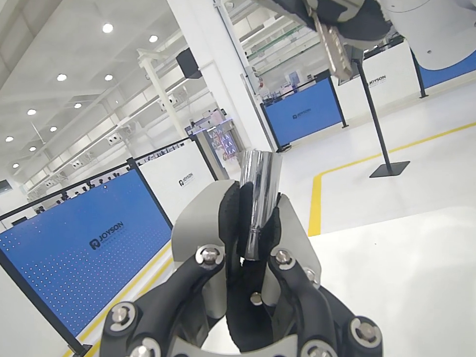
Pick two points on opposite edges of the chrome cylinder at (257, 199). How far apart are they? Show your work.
True size ≈ 4.8 cm
Edges: (252, 259), (262, 151)
Size in the image = √((262 - 252)² + (259 - 151)²) = 108 px
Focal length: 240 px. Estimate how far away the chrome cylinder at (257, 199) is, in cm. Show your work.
Distance from the camera = focal length · true size / size in the image = 240 · 4.8 / 108 = 10.7 cm
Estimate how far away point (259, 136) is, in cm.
501.3
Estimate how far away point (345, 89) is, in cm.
444.6
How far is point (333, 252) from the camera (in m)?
0.560
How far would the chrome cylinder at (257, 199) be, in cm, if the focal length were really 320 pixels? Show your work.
Distance from the camera = focal length · true size / size in the image = 320 · 4.8 / 108 = 14.2 cm
